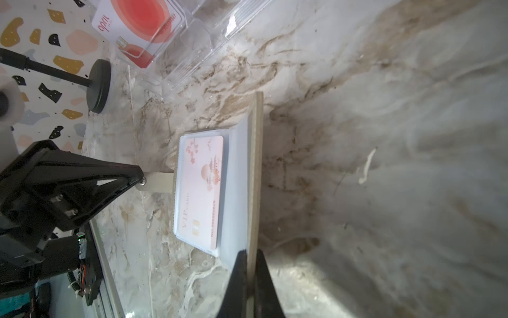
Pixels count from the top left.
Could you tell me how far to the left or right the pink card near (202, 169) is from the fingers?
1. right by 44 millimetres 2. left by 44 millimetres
2
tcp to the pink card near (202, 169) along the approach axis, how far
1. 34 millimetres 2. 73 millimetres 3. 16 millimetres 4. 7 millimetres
2
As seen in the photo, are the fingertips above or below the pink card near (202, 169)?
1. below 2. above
1
